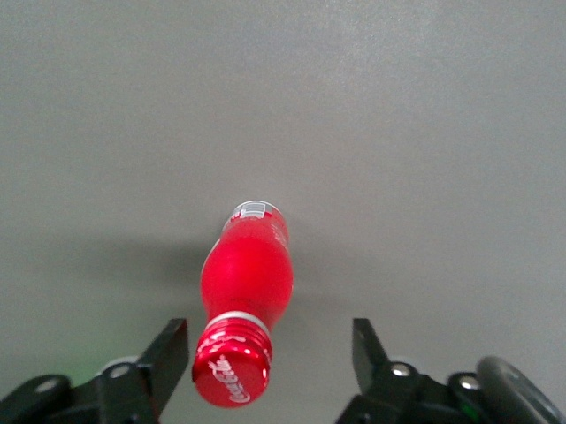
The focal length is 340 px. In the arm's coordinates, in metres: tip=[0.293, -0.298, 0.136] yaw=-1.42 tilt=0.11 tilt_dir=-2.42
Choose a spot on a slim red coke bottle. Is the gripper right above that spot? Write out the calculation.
Slim red coke bottle: at (248, 275)
Where the gripper would land: (265, 329)
Offset right in the picture ≈ -0.007 m
Offset up in the picture ≈ 0.025 m
Picture right, in the arm's axes = (cos(yaw), sin(yaw)) = (cos(-1.42), sin(-1.42)) = (0.150, -0.989)
Picture up, in the arm's axes = (-sin(yaw), cos(yaw)) = (0.989, 0.150)
Move = offset right * picture right + offset up * picture up = -0.007 * (0.150, -0.989) + 0.025 * (0.989, 0.150) = (0.024, 0.011) m
Target = tip + move = (0.293, -0.298) + (0.024, 0.011) = (0.317, -0.287) m
Distance to move = sqrt(0.024^2 + 0.011^2) = 0.026 m
Lined up (within 0.02 m)? 0.026 >= 0.02, so no
